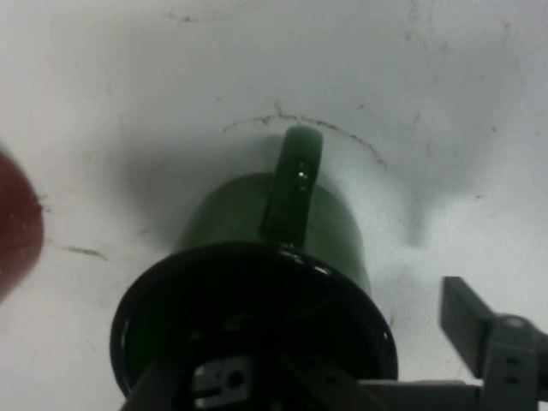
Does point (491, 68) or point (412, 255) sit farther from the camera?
Point (412, 255).
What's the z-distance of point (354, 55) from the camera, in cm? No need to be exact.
20 cm.
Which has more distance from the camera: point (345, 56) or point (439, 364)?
Point (439, 364).
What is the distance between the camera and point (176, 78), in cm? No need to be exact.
21 cm.
